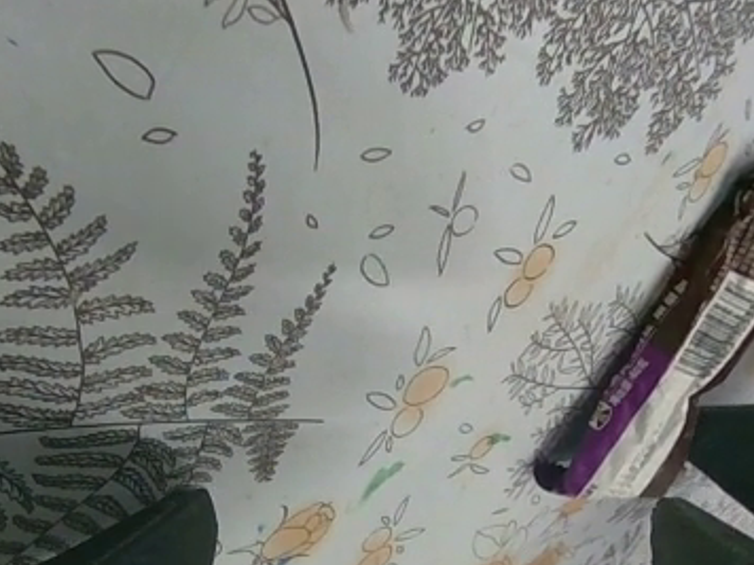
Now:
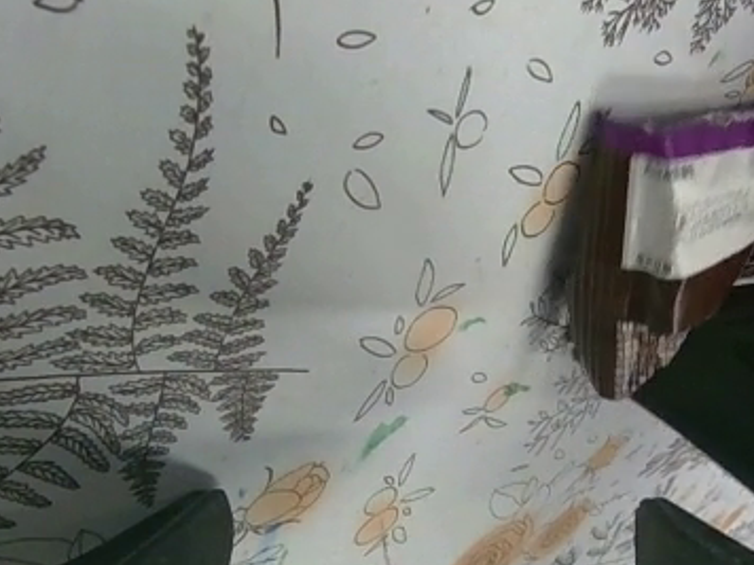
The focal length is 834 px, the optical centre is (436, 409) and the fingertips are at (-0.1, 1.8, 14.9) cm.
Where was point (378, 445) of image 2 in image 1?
[377, 487]
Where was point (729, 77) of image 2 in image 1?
[680, 172]
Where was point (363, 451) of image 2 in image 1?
[364, 493]
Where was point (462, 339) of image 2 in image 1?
[453, 395]
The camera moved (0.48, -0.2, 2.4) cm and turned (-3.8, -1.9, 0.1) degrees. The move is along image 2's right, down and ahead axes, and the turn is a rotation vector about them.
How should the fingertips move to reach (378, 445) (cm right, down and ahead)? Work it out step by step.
In image 1: (377, 487)
Lens distortion: small
Without the rotation = (377, 487) rotated by (3.8, 1.9, -0.1) degrees = (405, 431)
Shift in x = 405 - 378 = 27 px
Pixels from centre = 405 - 436 = -31 px
Depth = (focal length * move right - pixels from centre * move ahead) / shift = (834 * 0.48 - (-31) * 2.4) / 27 = (400.32 - (-74.4)) / 27 = 474.72 / 27 = 17.6 cm
Right of the camera = (x - centre x) * depth / focal length = (378 - 436) * 17.6 / 834 = -1.2 cm
Down from the camera = (y - centre y) * depth / focal length = (445 - 409) * 17.6 / 834 = 0.8 cm
From the fingertips = (right, down, depth) - fingertips = (-1.2, 0.8, 17.6) - (-0.1, 1.8, 14.9) = (-1.1, -1.0, 2.7) cm
Would the fingertips close on that exact spot? no
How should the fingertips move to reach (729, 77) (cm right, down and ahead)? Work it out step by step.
In image 1: (680, 172)
Lens distortion: small
Without the rotation = (680, 172) rotated by (3.8, 1.9, -0.1) degrees = (716, 108)
Shift in y = 108 - 77 = 31 px
Pixels from centre = 108 - 409 = -301 px
Depth = (focal length * move down - pixels from centre * move ahead) / shift = (834 * (-0.2) - (-301) * 2.4) / 31 = (-166.8 - (-722.4)) / 31 = 555.6 / 31 = 17.9 cm
Right of the camera = (x - centre x) * depth / focal length = (729 - 436) * 17.9 / 834 = 6.3 cm
Down from the camera = (y - centre y) * depth / focal length = (77 - 409) * 17.9 / 834 = -7.1 cm
From the fingertips = (right, down, depth) - fingertips = (6.3, -7.1, 17.9) - (-0.1, 1.8, 14.9) = (6.4, -8.9, 3.0) cm
Would the fingertips close on that exact spot? no
